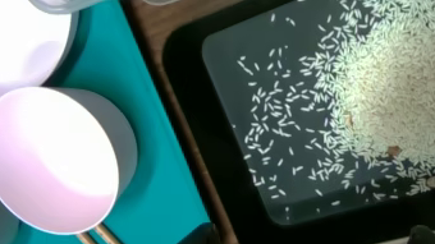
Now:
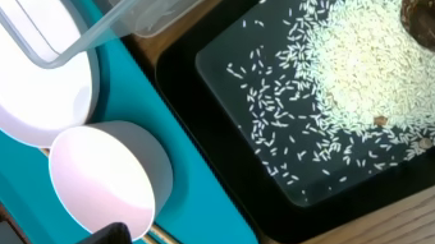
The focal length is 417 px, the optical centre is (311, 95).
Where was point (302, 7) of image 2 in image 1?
[344, 16]
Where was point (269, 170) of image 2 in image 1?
[254, 179]
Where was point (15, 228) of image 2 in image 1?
out of view
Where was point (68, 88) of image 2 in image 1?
[26, 39]
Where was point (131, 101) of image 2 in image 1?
[104, 71]
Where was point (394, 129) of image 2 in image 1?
[405, 162]
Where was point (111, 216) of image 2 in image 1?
[41, 200]
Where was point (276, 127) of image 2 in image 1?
[277, 135]
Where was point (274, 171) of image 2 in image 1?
[260, 182]
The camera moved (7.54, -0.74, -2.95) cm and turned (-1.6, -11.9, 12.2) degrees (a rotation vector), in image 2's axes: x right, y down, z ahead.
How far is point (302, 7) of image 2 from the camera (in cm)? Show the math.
Same point in image 1: (344, 16)
Lens distortion: small
Corrected for the turn = (344, 16) rotated by (1.6, 11.9, -12.2) degrees = (414, -14)
Parallax in x = 414 - 302 = 112 px
Pixels from centre = 414 - 311 = 103 px
Depth = (focal length * move right - pixels from centre * move ahead) / parallax = (417 * 7.54 - 103 * (-2.95)) / 112 = (3144.18 - (-303.85)) / 112 = 3448.03 / 112 = 30.8 cm
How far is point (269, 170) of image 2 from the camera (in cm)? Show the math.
Same point in image 1: (254, 179)
Lens distortion: small
Corrected for the turn = (254, 179) rotated by (1.6, 11.9, -12.2) degrees = (358, 168)
Parallax in x = 358 - 269 = 89 px
Pixels from centre = 358 - 311 = 47 px
Depth = (focal length * move right - pixels from centre * move ahead) / parallax = (417 * 7.54 - 47 * (-2.95)) / 89 = (3144.18 - (-138.65)) / 89 = 3282.83 / 89 = 36.9 cm
